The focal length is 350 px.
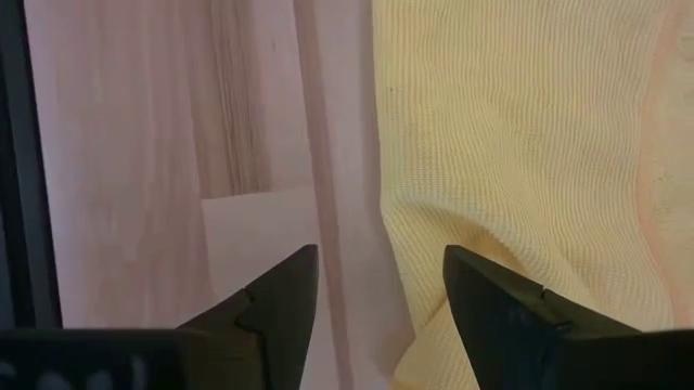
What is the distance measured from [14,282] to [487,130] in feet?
0.612

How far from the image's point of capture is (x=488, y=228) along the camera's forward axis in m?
0.131

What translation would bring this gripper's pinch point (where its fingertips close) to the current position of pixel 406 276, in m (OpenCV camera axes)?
(0.010, 0.012, 0.024)

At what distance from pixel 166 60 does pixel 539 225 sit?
159 mm

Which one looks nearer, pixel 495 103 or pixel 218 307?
pixel 218 307

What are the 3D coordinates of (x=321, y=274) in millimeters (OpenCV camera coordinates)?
(-12, 31, 140)

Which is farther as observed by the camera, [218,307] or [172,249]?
[172,249]

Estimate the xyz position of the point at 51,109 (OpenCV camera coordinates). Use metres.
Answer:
(-0.111, -0.032, 0.129)

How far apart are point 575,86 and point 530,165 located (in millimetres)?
40

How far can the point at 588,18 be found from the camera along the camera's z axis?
0.497 feet

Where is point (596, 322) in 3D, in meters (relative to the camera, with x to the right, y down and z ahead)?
(0.043, 0.022, 0.061)

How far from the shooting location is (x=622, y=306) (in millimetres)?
144

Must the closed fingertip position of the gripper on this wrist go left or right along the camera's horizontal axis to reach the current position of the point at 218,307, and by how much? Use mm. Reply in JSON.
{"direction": "left", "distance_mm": 35}

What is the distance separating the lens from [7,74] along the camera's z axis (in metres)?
0.128

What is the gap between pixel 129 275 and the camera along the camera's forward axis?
0.132m

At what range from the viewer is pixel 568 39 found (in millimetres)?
150

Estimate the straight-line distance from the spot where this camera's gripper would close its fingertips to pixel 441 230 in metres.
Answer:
0.036

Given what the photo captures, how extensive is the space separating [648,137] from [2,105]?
0.851 ft

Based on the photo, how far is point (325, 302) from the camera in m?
0.140

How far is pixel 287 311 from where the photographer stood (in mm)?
71

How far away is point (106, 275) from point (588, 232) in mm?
190

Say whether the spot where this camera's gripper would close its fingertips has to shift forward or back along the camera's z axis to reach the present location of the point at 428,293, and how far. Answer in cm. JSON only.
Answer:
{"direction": "forward", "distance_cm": 2.3}

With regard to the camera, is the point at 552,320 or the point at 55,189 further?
the point at 55,189

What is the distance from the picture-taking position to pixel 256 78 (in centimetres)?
13.8

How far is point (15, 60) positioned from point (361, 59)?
0.128m
